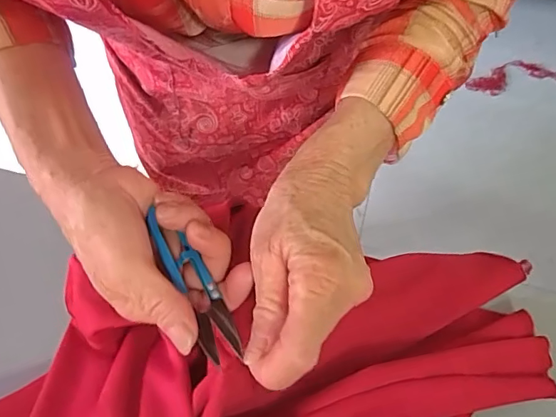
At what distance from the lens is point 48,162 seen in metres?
0.257

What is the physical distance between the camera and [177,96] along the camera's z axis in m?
0.487

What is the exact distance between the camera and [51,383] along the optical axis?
11.27 inches

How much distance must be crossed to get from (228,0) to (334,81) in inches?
9.58

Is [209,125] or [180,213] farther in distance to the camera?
[209,125]

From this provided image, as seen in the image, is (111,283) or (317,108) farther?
(317,108)

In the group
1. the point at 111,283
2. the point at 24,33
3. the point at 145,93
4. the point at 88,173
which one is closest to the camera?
the point at 111,283

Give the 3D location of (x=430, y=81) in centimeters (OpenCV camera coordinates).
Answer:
(9.0, -7.4, 27.8)

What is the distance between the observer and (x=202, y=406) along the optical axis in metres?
0.251

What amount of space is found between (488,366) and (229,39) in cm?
30.4

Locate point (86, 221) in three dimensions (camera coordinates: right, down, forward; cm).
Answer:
(-9.7, 0.7, 23.9)

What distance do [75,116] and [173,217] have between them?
9.2 centimetres

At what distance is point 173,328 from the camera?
0.778ft

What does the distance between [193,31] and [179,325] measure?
196mm

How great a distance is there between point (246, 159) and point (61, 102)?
12.72 inches

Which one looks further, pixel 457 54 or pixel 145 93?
pixel 145 93

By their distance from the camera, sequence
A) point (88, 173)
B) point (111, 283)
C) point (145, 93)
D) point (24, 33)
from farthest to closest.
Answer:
1. point (145, 93)
2. point (24, 33)
3. point (88, 173)
4. point (111, 283)

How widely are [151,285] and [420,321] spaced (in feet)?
0.599

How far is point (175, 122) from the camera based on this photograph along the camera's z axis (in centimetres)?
52.6

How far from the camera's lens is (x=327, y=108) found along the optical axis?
521 mm

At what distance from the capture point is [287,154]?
21.97 inches

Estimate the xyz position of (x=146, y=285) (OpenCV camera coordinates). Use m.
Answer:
(-0.066, 0.038, 0.236)

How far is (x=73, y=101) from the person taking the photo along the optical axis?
291mm
